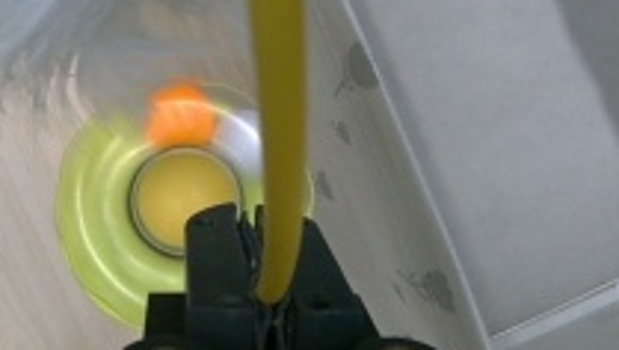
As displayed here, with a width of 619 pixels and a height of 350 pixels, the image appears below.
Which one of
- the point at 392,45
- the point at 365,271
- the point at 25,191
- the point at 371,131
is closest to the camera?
the point at 371,131

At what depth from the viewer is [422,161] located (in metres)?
0.46

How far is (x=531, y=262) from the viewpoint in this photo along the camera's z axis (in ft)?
1.55

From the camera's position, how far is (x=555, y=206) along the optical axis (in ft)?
1.57

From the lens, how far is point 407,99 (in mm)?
458

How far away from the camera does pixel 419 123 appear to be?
45.9 centimetres

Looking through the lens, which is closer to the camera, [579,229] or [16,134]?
[16,134]

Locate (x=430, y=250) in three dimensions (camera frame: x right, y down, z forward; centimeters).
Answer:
(4.7, 3.0, 26.7)

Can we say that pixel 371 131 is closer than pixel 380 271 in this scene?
Yes

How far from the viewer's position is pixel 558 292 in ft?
1.56

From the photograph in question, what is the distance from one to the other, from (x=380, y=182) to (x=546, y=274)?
24.4cm

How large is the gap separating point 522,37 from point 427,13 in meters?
0.07

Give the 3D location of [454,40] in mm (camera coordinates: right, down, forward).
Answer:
(94, -90, 466)

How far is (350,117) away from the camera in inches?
11.02

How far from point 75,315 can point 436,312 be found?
249 millimetres

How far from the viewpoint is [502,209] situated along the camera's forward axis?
470 mm
